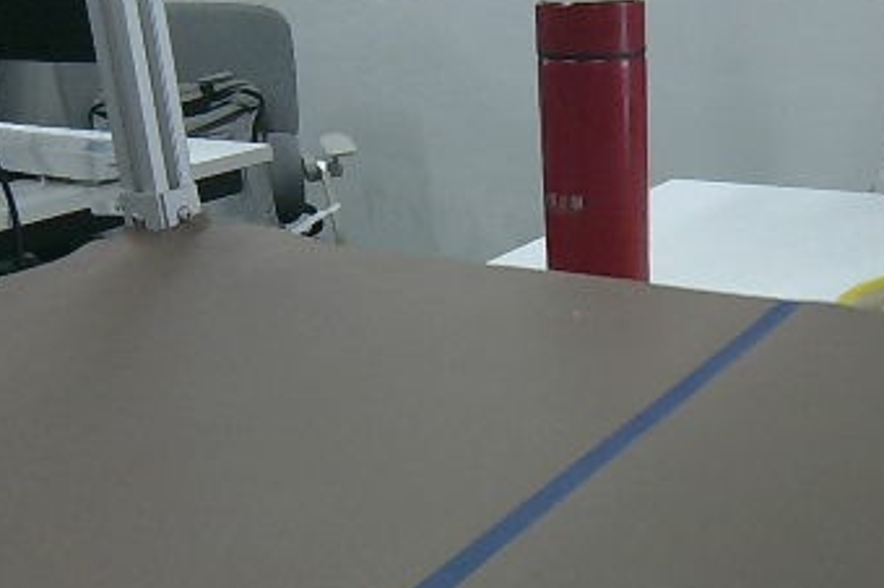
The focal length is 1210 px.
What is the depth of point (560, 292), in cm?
59.5
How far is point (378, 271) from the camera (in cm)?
63.9
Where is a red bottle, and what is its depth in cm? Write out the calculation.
Pixel: (591, 42)
Edges: (543, 142), (647, 138)
Size in pixels = sqrt((647 - 543)^2 + (142 - 138)^2) = 104 px
Actual size ≈ 6.1 cm
Depth = focal length * actual size / size in pixels = 1210 * 6.1 / 104 = 71.0 cm
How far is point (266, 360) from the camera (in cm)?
52.3
